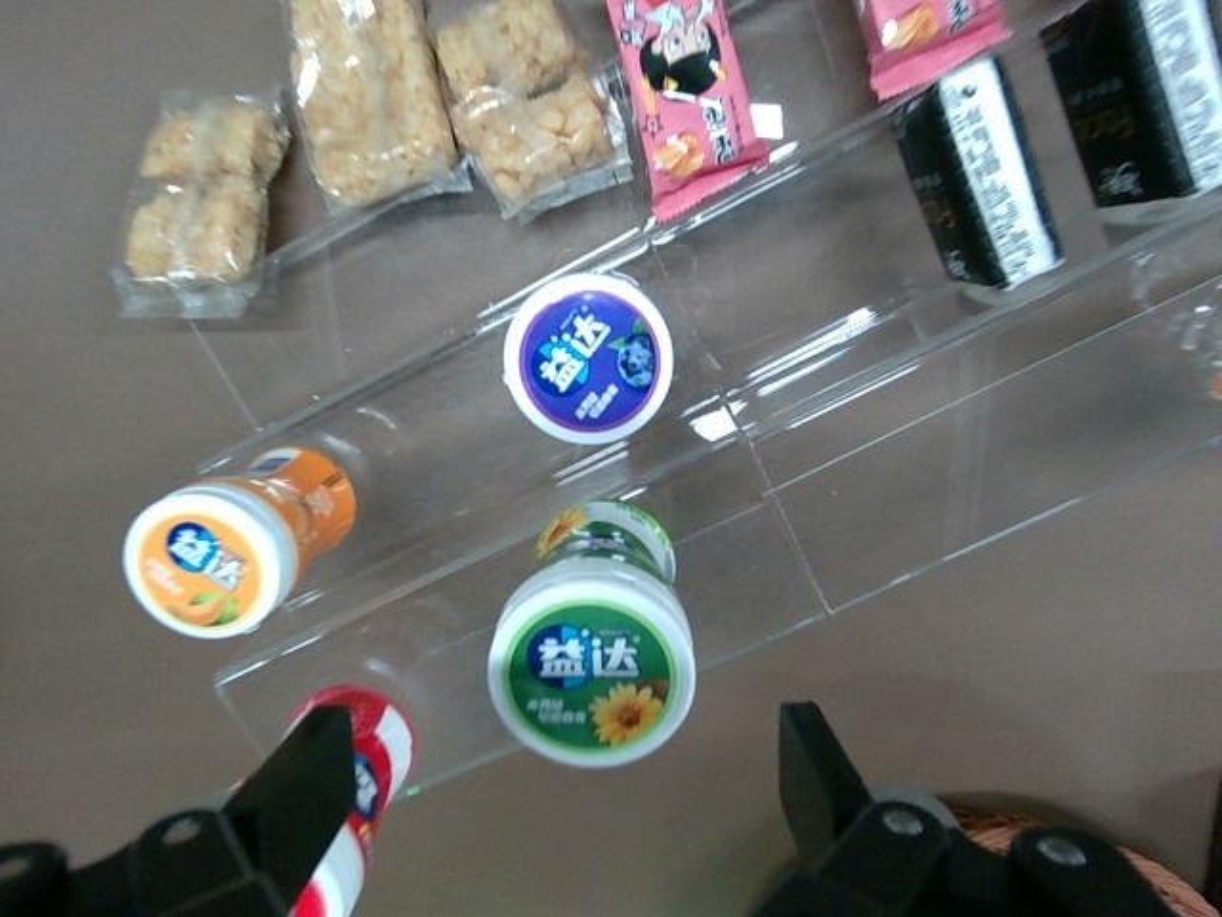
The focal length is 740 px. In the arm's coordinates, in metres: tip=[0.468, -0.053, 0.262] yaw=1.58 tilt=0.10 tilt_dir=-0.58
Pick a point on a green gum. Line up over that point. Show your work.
Green gum: pixel (594, 660)
Spot straight below the gripper: (589, 637)
Error right in the image ≈ 0.001 m
Error up in the image ≈ -0.007 m
Image right, in the arm's axes = (cos(yaw), sin(yaw)) = (cos(1.58), sin(1.58)) = (-0.009, 1.000)
Image up, in the arm's axes = (-sin(yaw), cos(yaw)) = (-1.000, -0.009)
Move = error right × image right + error up × image up = 0.001 × (-0.009, 1.000) + (-0.007) × (-1.000, -0.009) = (0.007, 0.001) m
Target = tip + move = (0.468, -0.053) + (0.007, 0.001) = (0.475, -0.052) m
Distance to move = √(0.007² + 0.001²) = 0.007 m
Already lined up (within 0.02 m)? 0.007 < 0.02, so yes
